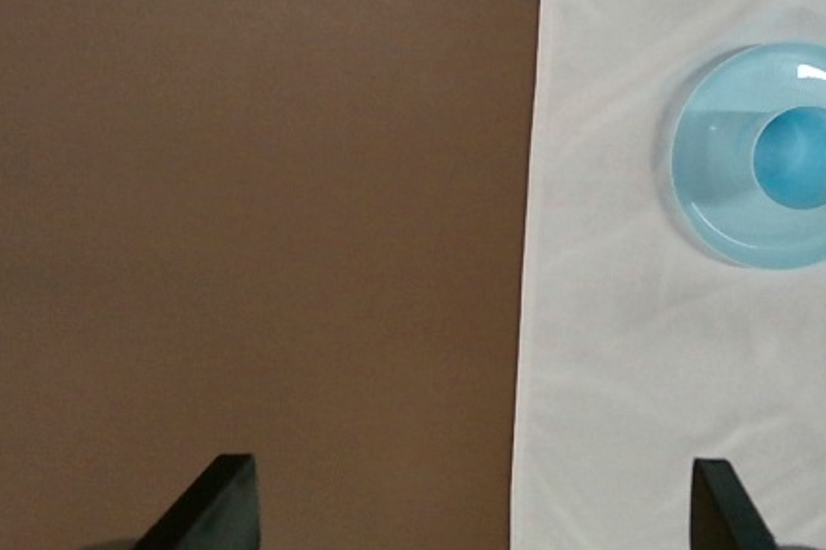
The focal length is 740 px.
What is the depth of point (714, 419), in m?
0.653
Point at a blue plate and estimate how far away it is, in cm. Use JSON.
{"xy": [786, 136], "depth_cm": 59.4}
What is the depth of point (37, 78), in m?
0.611
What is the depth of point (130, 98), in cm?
61.3
